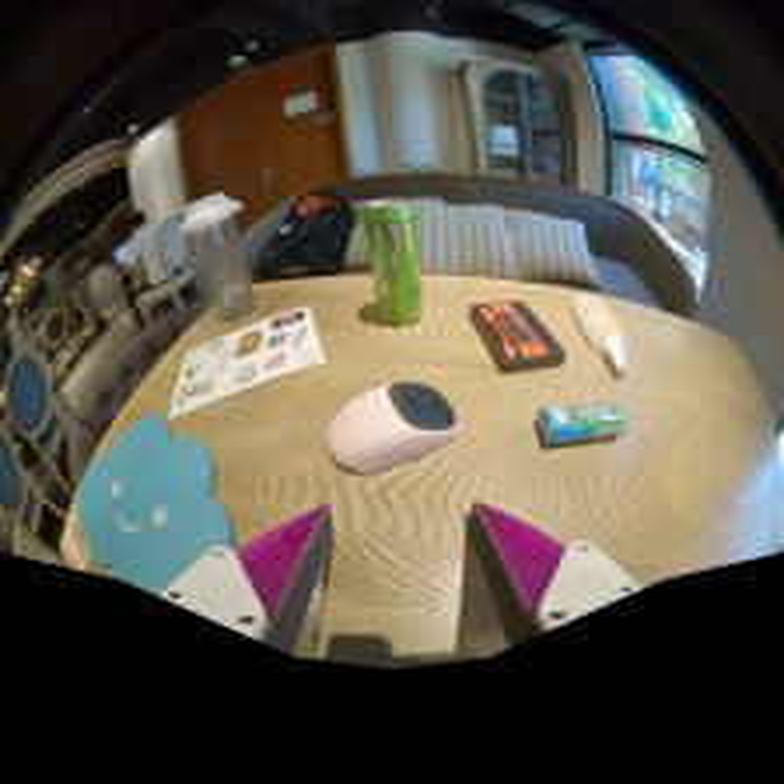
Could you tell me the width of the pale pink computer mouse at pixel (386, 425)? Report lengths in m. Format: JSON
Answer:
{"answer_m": 0.057}
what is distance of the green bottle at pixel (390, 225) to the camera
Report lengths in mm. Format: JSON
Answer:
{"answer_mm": 283}
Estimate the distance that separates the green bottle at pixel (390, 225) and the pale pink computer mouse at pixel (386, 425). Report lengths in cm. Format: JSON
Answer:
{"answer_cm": 20.3}
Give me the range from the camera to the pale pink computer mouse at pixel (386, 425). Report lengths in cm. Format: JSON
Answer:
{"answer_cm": 22.6}
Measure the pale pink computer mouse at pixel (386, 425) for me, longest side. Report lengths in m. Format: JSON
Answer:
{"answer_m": 0.099}
